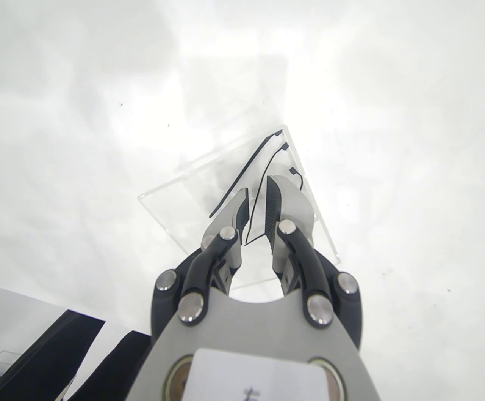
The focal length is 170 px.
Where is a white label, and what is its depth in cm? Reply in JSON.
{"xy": [219, 375], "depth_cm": 4.7}
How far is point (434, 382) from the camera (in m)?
0.253
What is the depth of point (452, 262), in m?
0.151
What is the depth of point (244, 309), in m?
0.061
